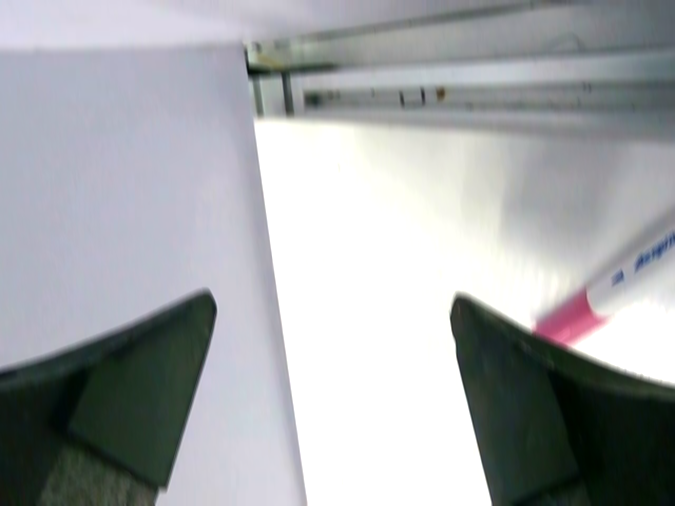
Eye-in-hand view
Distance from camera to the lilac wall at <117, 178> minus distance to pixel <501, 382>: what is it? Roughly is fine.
about 0.10 m
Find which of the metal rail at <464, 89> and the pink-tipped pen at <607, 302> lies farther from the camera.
the metal rail
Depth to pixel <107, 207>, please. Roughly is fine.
about 0.20 m
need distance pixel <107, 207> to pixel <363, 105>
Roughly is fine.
about 0.13 m
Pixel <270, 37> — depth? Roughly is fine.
about 0.21 m
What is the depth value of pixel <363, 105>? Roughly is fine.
about 0.21 m
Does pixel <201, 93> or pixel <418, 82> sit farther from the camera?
pixel <201, 93>
